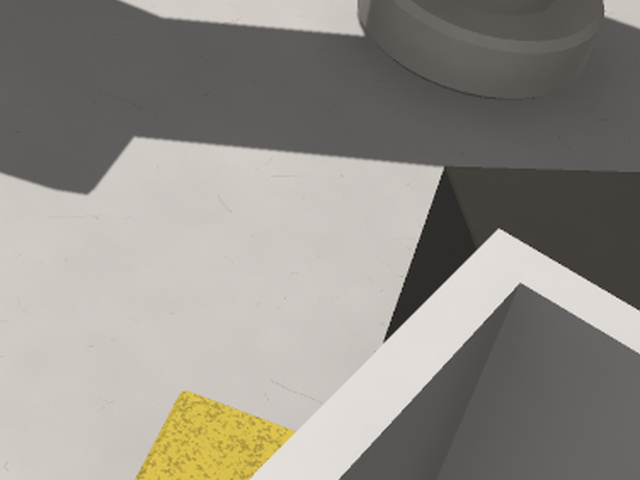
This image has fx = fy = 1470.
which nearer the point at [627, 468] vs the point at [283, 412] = point at [627, 468]
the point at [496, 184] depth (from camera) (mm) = 518
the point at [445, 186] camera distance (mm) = 520
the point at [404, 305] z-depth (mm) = 558
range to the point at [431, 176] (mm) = 666
